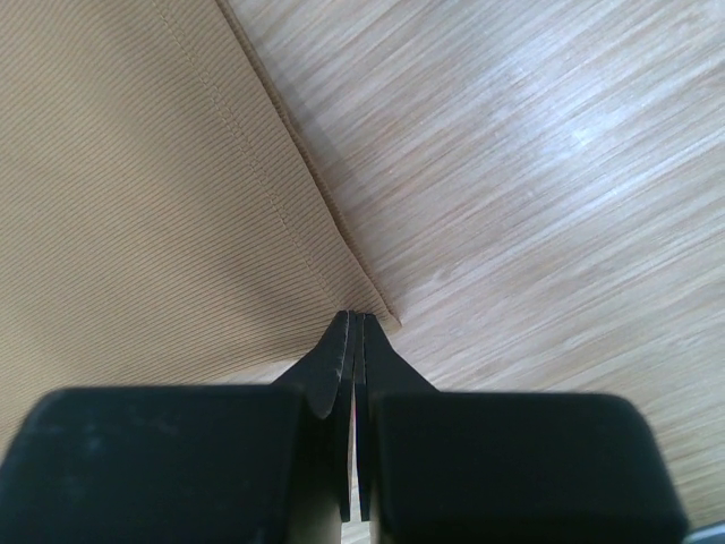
Is the spot at 394,329 or the spot at 496,71 the nearer one?
Answer: the spot at 496,71
Is the spot at 253,164 or the spot at 90,261 the nearer one?
Answer: the spot at 253,164
Is the spot at 135,339 or the spot at 323,258 the nearer one?
Answer: the spot at 323,258
Is the spot at 528,330 less than 9 centimetres away from where the picture was taken?
Answer: nope
Estimate the distance that separates the spot at 394,329 and the spot at 528,330. Measure in cm. Round it. Say it as you would aloud.
Answer: five centimetres
Not the pixel distance, the real one: how far is the spot at 323,258 from the spot at 253,164 (cm)? Round it. Say it as you would aloud.
Answer: four centimetres
Measure the spot at 135,339 to the spot at 90,261, straight line. Measure in cm. Round it. Say it as you would aloud.
Answer: four centimetres
